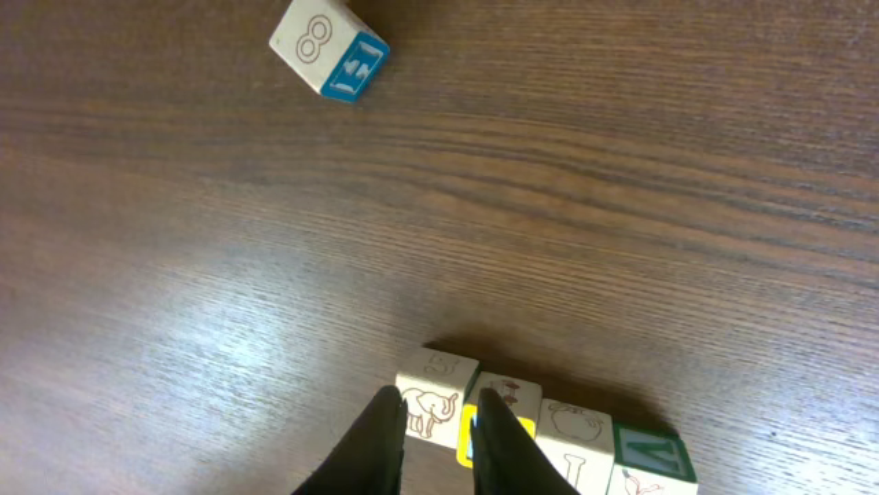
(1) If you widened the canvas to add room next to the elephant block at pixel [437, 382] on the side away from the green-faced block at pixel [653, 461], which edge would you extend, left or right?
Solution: left
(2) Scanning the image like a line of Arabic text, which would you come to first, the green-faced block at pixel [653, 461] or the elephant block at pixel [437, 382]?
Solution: the green-faced block
